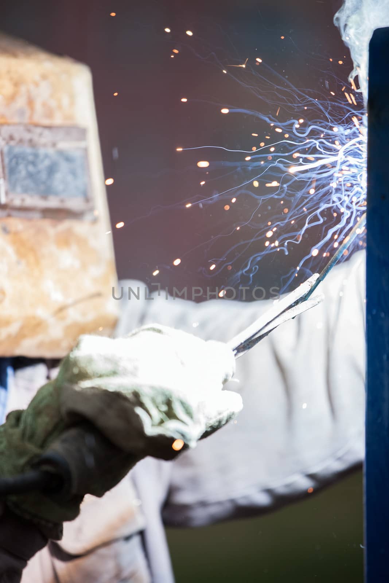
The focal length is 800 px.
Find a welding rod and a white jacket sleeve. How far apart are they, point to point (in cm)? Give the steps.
Welding rod: at (338, 253), depth: about 76.9 cm
White jacket sleeve: at (275, 401), depth: about 87.2 cm
Difference across the image: about 16.3 cm
Depth difference = 87.2 - 76.9 = 10.3 cm
Distance = sqrt(difference across the image^2 + depth difference^2) = sqrt(16.3^2 + 10.3^2) = 19.3 cm
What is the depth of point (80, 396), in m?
0.591
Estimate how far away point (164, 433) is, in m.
0.586
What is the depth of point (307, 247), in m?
0.869
